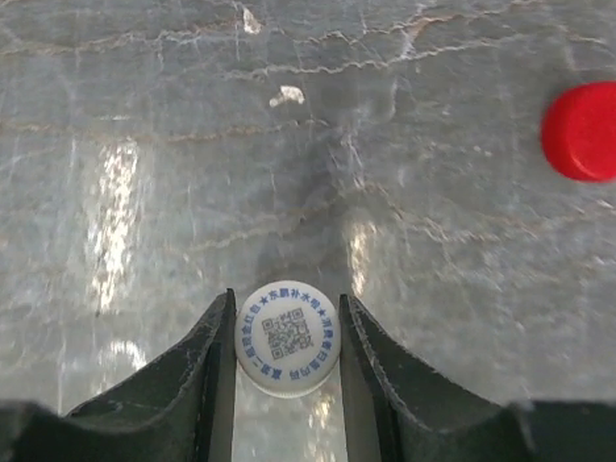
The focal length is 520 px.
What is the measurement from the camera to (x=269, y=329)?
115 mm

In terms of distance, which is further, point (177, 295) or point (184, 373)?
point (177, 295)

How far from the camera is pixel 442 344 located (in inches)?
7.20

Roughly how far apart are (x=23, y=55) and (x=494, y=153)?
6.14 inches

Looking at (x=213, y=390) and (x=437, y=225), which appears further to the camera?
(x=437, y=225)

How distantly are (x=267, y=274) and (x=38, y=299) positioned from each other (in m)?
0.079

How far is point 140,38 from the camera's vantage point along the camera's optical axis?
0.162 m

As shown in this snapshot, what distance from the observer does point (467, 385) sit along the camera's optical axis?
0.186 meters

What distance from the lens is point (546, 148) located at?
0.172 m

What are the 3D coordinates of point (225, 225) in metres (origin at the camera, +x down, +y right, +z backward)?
(-0.002, -0.028, -0.173)

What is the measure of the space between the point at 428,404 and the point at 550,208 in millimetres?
127

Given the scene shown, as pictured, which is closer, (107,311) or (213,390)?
(213,390)

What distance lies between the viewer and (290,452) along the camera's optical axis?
184mm

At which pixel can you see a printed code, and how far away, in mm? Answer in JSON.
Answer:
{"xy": [288, 337], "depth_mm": 121}

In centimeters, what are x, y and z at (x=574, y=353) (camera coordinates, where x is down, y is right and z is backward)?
(4.4, 9.6, -18.6)

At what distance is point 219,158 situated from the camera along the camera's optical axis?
0.169 metres

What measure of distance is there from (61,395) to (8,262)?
50 mm

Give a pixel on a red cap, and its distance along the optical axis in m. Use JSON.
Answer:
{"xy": [596, 132], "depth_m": 0.163}

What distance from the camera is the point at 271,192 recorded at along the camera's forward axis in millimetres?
172
